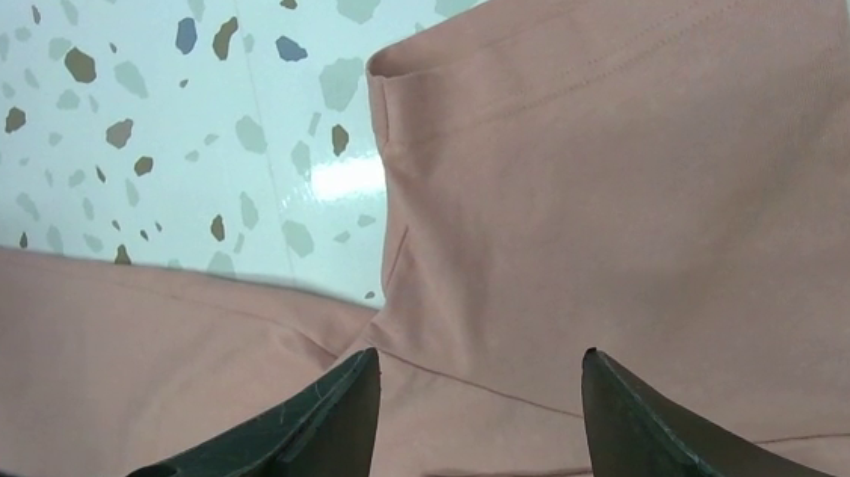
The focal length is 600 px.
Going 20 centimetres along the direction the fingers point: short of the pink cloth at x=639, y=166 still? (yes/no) no
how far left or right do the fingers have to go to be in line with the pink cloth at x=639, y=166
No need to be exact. right by 6 centimetres
